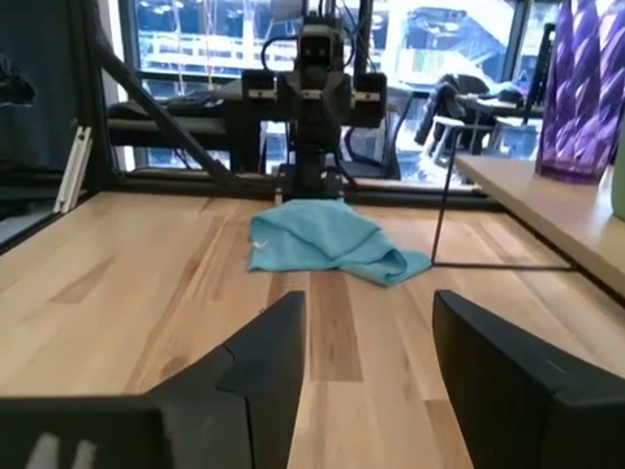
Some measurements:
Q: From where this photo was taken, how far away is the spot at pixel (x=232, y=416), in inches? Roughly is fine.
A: 2 inches.
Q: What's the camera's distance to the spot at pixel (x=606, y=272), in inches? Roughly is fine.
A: 9 inches.
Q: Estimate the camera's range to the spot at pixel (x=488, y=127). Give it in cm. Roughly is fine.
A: 278 centimeters.
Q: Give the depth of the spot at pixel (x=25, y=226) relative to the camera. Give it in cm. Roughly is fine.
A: 59 centimeters.
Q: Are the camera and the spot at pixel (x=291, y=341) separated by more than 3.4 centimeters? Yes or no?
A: Yes.
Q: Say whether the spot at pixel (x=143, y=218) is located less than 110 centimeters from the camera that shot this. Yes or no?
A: Yes.
